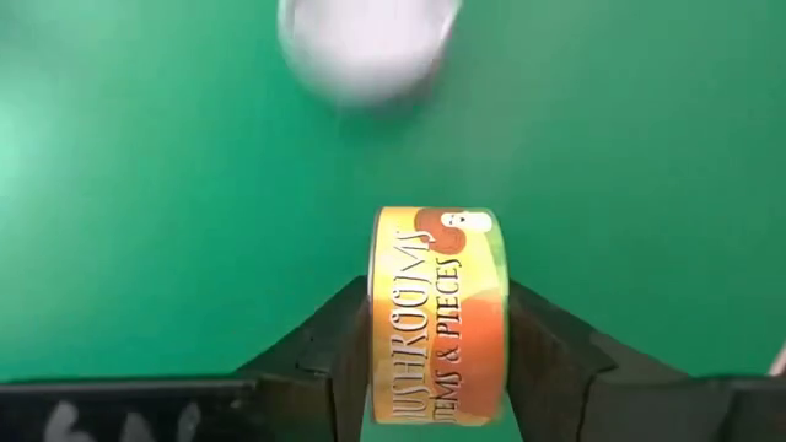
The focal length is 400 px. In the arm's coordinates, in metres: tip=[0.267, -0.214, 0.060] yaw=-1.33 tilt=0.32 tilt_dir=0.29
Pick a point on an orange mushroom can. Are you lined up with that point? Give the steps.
Orange mushroom can: pixel (437, 271)
Where the gripper would land: (433, 294)
Gap right in the image ≈ 0.000 m
Gap up in the image ≈ 0.008 m
Image right, in the arm's axes = (cos(yaw), sin(yaw)) = (cos(-1.33), sin(-1.33)) = (0.238, -0.971)
Image up, in the arm's axes = (-sin(yaw), cos(yaw)) = (0.971, 0.238)
Move = gap right × image right + gap up × image up = 0.000 × (0.238, -0.971) + 0.008 × (0.971, 0.238) = (0.008, 0.002) m
Target = tip + move = (0.267, -0.214) + (0.008, 0.002) = (0.275, -0.212) m
Distance to move = √(0.008² + 0.002²) = 0.008 m
Lined up (within 0.02 m)? 0.008 < 0.02, so yes
